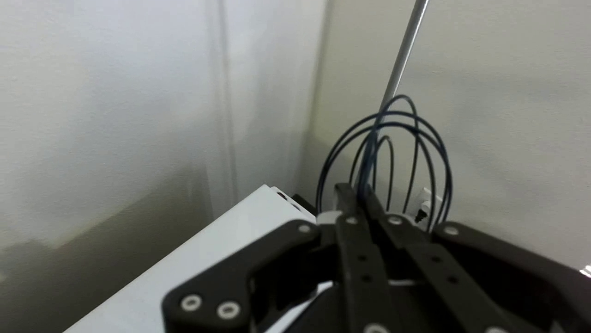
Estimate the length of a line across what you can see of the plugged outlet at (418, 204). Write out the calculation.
Actual span ≈ 6.0 cm
Edge pixels: (411, 200), (430, 212)
Span in the image = √((430 − 411)² + (212 − 200)²) = 22 px
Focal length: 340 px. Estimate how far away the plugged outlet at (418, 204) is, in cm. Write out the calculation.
Depth = focal length × actual span / span in the image = 340 × 6.0 / 22 = 92.7 cm
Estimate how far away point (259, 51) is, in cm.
75.6
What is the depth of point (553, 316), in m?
0.093
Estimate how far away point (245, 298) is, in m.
0.088
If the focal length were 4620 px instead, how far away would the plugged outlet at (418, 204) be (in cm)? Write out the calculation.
Depth = focal length × actual span / span in the image = 4620 × 6.0 / 22 = 1260.0 cm
